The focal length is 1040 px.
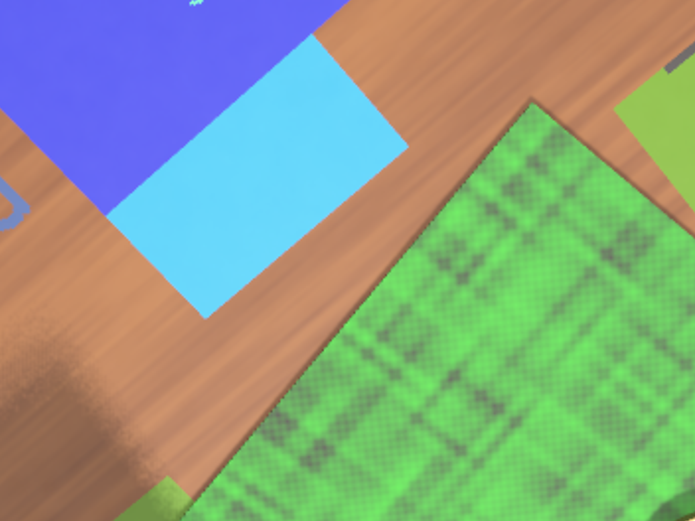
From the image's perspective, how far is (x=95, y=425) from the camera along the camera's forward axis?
16.0 centimetres

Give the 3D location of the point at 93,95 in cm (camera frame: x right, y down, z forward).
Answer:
(-3.5, -2.3, 14.6)

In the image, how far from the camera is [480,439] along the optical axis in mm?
161

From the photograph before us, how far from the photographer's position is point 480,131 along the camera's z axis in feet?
0.485

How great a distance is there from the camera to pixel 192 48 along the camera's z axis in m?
0.144

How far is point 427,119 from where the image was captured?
0.147m

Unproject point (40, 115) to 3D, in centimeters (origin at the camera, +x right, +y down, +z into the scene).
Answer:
(-4.3, -2.0, 14.6)

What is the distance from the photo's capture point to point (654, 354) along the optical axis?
0.158 metres

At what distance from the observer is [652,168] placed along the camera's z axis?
0.492 ft

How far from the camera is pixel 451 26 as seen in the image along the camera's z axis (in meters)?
0.144

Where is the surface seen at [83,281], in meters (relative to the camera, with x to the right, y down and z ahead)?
(-0.038, 0.003, 0.153)

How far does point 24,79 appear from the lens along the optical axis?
145 millimetres
